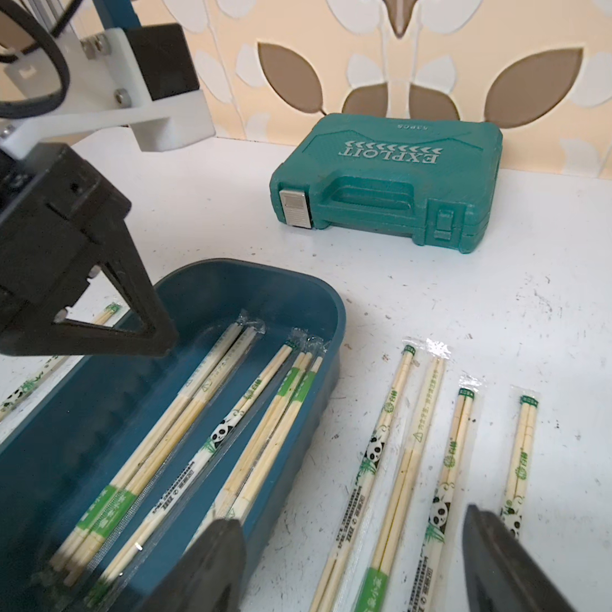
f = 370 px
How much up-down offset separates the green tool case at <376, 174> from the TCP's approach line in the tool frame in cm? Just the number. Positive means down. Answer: -4.4
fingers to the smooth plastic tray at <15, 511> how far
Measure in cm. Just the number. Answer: 25.2
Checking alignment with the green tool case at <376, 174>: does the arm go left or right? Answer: right
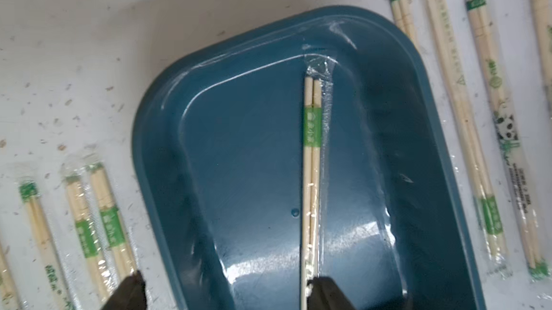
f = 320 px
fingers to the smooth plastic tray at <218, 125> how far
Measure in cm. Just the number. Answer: 14.4
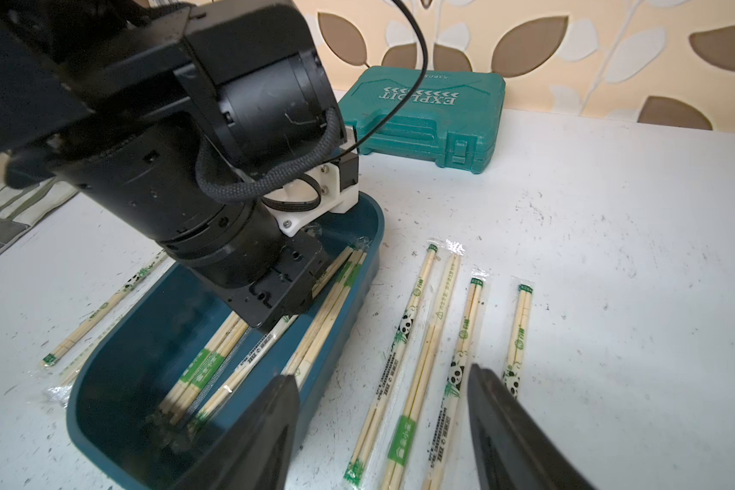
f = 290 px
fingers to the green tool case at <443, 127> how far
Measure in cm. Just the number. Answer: 35.0
